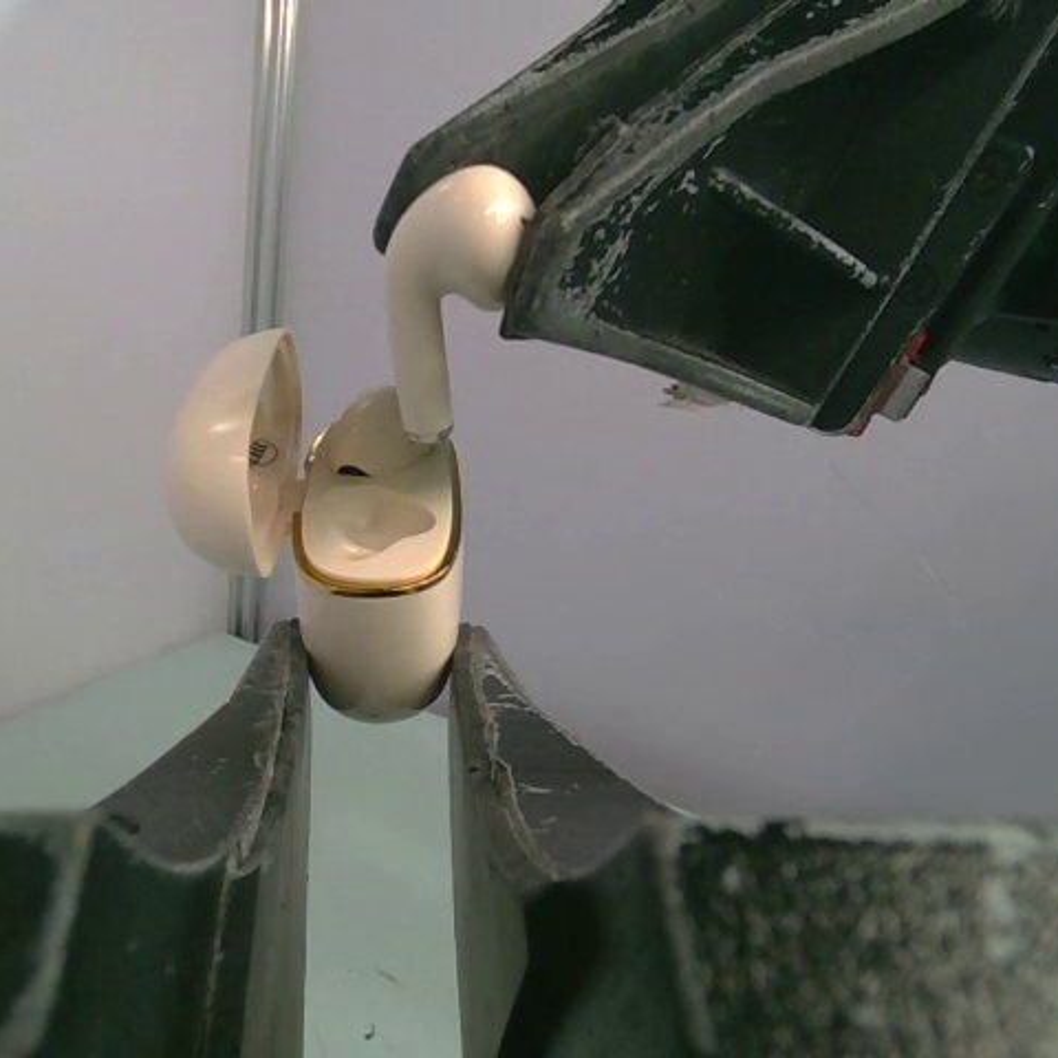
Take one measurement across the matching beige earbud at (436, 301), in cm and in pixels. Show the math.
Physical span ≈ 3.1 cm
Edge pixels: (401, 412), (481, 166)
Span in pixels = √((481 - 401)² + (412 - 166)²) = 259 px
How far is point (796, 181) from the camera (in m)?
0.13
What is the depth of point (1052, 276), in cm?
24.1
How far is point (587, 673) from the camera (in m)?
0.90
